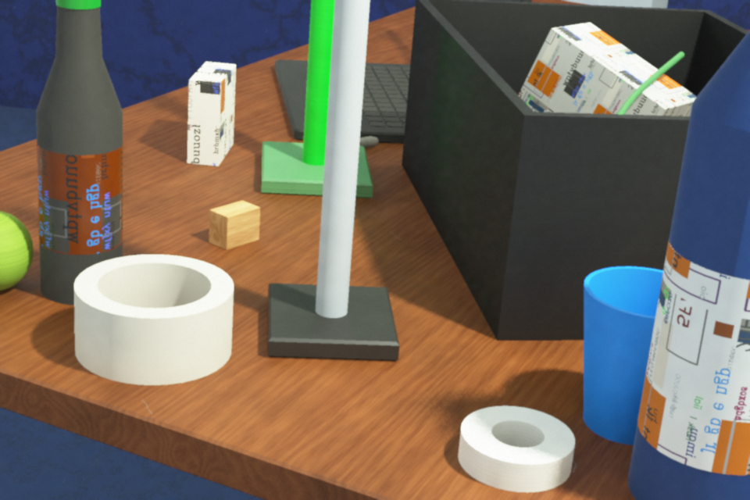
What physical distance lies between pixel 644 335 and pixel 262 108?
0.769 m

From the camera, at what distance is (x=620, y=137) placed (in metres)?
0.888

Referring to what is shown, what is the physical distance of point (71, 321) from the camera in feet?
2.991

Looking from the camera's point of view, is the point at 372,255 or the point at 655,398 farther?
the point at 372,255

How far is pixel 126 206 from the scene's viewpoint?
113.2 centimetres

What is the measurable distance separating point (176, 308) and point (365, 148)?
536mm

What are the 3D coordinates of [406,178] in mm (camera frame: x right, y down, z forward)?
(31, -70, 1261)

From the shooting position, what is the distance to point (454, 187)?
107.2cm

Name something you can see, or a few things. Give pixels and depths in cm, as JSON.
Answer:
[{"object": "block", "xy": [234, 225], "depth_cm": 105.3}, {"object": "bottle", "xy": [78, 155], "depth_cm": 89.4}]

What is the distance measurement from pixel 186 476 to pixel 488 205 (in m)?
1.644

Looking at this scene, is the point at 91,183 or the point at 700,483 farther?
the point at 91,183

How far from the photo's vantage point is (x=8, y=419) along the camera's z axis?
2.622 m

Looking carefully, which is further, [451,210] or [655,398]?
[451,210]

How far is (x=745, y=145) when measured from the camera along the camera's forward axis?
2.110 ft

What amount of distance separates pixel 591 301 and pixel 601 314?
1.2cm

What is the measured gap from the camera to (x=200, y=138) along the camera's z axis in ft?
4.074

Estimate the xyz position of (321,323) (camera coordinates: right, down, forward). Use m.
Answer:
(-0.038, 0.051, 0.905)

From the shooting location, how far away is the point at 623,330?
0.773m
